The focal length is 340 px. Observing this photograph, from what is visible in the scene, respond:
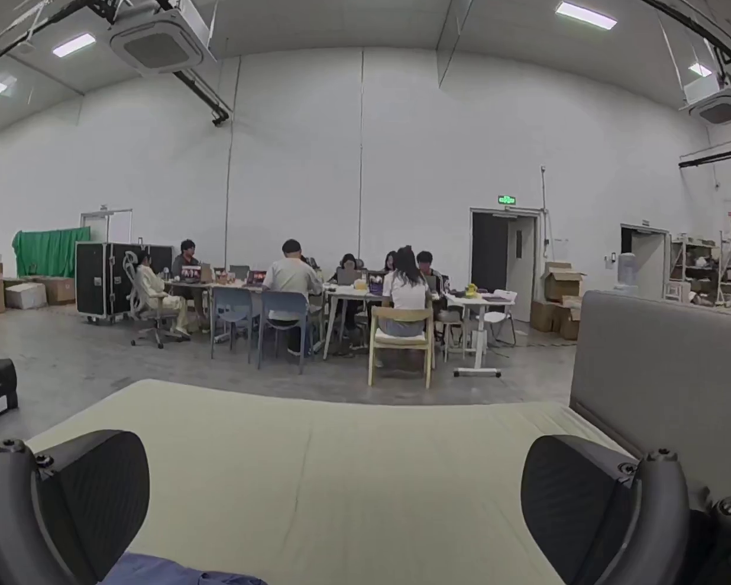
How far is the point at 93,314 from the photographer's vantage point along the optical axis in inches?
155.79

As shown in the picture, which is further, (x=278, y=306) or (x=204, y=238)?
(x=204, y=238)

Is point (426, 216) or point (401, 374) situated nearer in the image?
point (401, 374)

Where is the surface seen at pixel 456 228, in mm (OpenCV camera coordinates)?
(1671, -1144, 5907)

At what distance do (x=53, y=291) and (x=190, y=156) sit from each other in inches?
161.55

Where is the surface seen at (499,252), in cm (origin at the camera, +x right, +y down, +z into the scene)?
(279.8, -79.7, 664.4)

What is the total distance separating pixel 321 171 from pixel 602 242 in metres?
5.93

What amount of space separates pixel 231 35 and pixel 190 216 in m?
3.69

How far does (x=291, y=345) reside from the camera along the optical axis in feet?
12.49

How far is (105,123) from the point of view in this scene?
5584mm

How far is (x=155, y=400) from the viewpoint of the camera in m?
1.18

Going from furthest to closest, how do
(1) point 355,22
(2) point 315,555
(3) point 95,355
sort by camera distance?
1. (1) point 355,22
2. (3) point 95,355
3. (2) point 315,555

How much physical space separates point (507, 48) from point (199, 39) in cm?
577.8

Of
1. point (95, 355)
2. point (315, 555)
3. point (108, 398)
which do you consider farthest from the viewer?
point (95, 355)

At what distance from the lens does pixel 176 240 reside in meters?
5.88

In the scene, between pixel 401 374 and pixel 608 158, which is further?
pixel 608 158

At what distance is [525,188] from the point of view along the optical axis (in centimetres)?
584.7

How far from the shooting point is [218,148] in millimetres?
5726

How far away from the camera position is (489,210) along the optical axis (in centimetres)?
587.7

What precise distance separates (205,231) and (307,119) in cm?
290.7

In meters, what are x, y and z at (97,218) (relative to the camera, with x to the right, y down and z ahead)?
(-5.962, -1.599, 5.794)

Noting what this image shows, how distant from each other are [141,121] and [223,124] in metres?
2.15

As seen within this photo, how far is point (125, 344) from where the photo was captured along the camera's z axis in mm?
3362
